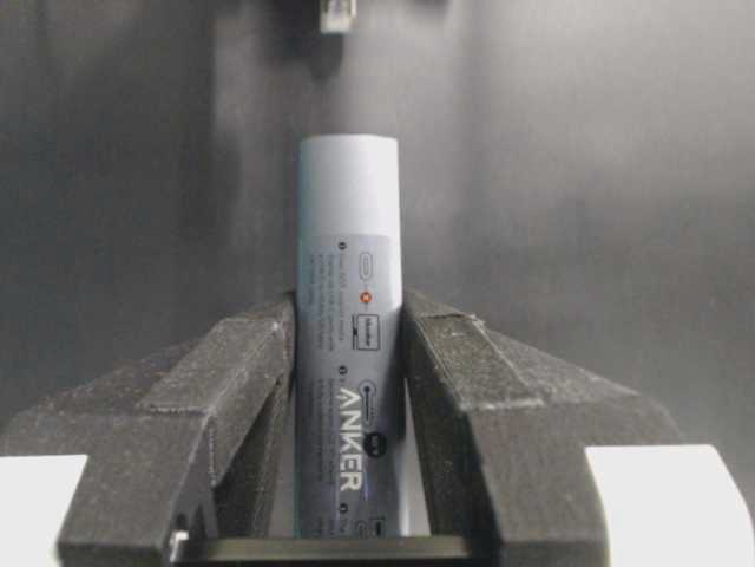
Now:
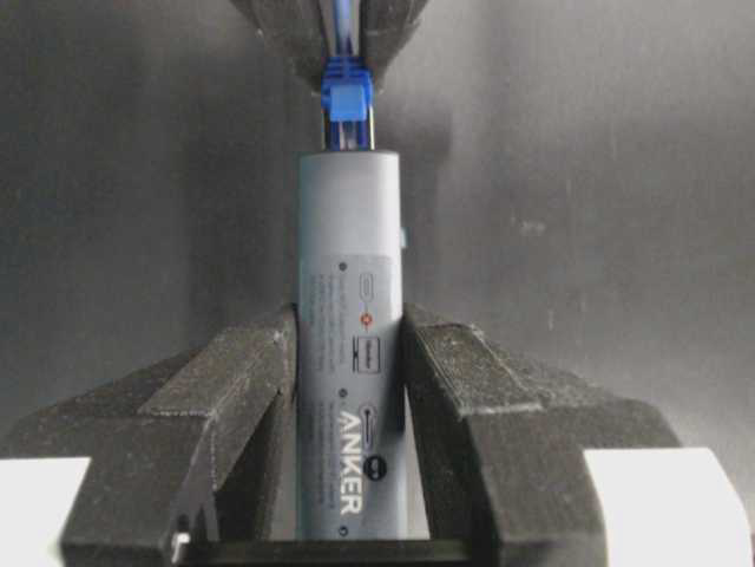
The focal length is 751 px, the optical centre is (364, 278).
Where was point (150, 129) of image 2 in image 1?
out of view
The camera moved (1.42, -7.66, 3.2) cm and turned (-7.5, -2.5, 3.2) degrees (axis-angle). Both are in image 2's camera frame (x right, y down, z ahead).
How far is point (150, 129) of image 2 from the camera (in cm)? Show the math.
In image 1: out of view, so can't triangulate
Estimated depth: about 16.6 cm
